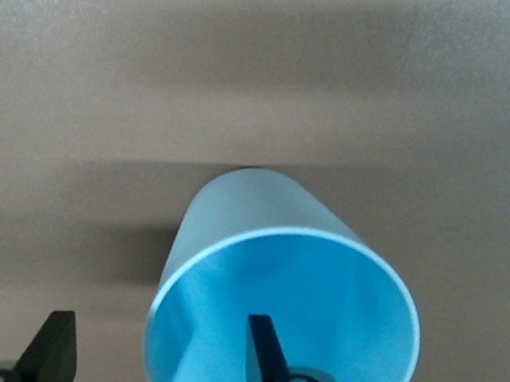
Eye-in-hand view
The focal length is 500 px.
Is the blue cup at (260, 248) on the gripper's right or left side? right
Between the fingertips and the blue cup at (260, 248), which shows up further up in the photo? the blue cup at (260, 248)
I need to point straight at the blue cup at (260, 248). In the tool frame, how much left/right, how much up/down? 4.0 cm right / 2.1 cm up
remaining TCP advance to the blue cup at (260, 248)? 5.8 cm
